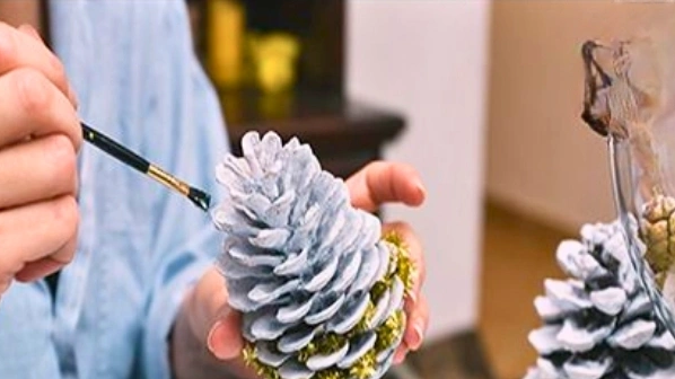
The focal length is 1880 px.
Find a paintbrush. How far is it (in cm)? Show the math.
Pixel: (146, 167)
Endpoints: (80, 124), (209, 204)
Size in the image = sqrt((209 - 80)^2 + (204 - 124)^2) = 152 px
Physical size: about 6.4 cm
Depth = focal length * physical size / size in the image = 1880 * 6.4 / 152 = 79.2 cm
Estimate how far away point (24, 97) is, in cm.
71.6
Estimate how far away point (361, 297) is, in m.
0.79
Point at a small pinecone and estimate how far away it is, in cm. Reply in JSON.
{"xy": [308, 274], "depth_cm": 76.8}
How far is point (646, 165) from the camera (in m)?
0.77
